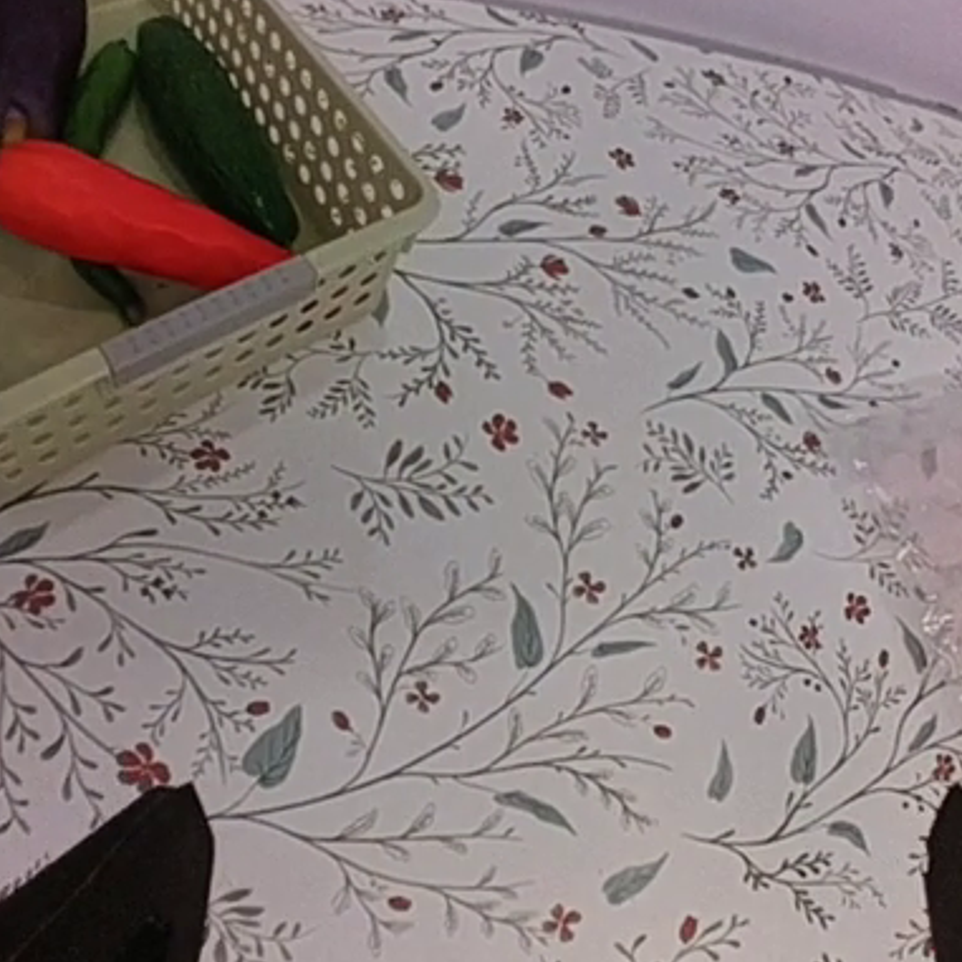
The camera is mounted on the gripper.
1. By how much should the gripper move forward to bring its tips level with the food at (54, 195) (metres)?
0.233m
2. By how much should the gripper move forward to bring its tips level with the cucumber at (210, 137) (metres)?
0.311m
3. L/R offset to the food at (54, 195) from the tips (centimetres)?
20.0cm left
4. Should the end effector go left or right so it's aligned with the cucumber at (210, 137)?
left
